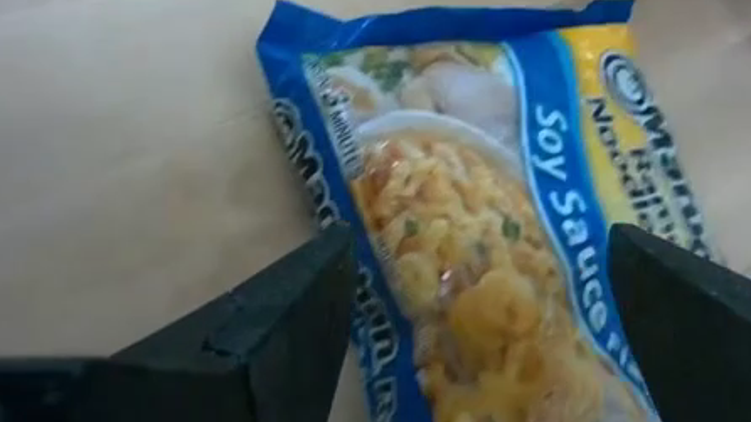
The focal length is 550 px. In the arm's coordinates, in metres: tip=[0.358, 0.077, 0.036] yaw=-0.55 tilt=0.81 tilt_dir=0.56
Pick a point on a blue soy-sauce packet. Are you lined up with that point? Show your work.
Blue soy-sauce packet: pixel (480, 214)
Where the gripper would land if it went straight down: (477, 249)
Offset right in the picture ≈ 0.001 m
Offset up in the picture ≈ 0.008 m
Picture right, in the arm's axes = (cos(yaw), sin(yaw)) = (cos(-0.55), sin(-0.55)) = (0.853, -0.523)
Picture up, in the arm's axes = (-sin(yaw), cos(yaw)) = (0.523, 0.853)
Move = offset right × picture right + offset up × picture up = 0.001 × (0.853, -0.523) + 0.008 × (0.523, 0.853) = (0.005, 0.006) m
New position = tip + move = (0.358, 0.077) + (0.005, 0.006) = (0.363, 0.083) m
Distance to move = √(0.005² + 0.006²) = 0.008 m
Lined up (within 0.02 m)? 0.008 < 0.02, so yes
